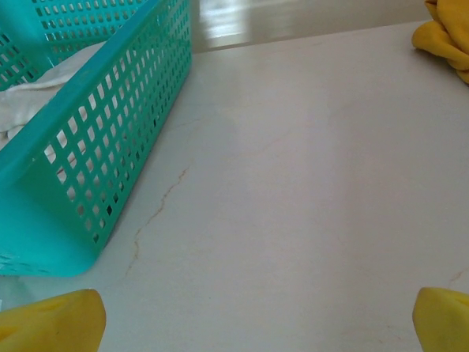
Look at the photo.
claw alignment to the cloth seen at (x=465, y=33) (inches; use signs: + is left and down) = [-7.3, -3.1]
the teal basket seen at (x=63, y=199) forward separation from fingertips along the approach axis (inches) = 2.4
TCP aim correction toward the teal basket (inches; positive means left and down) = [3.7, -0.1]
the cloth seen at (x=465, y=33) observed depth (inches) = 10.8
